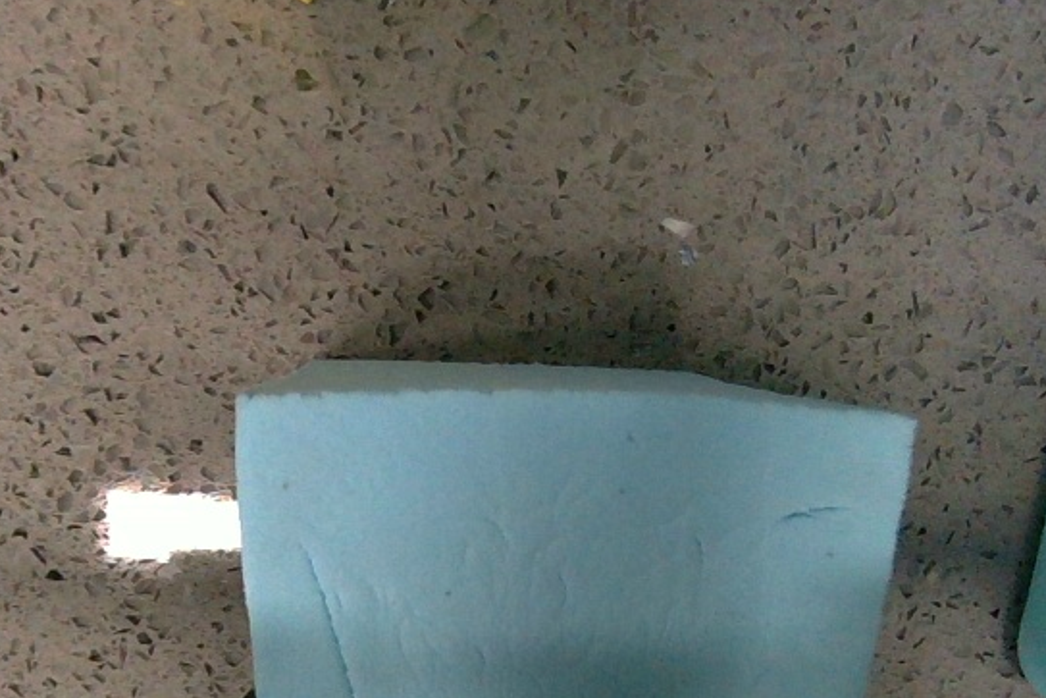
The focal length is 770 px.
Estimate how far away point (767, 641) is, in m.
0.068
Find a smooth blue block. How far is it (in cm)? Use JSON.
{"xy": [565, 606], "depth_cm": 6.7}
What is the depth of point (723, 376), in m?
0.119
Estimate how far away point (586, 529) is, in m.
0.066
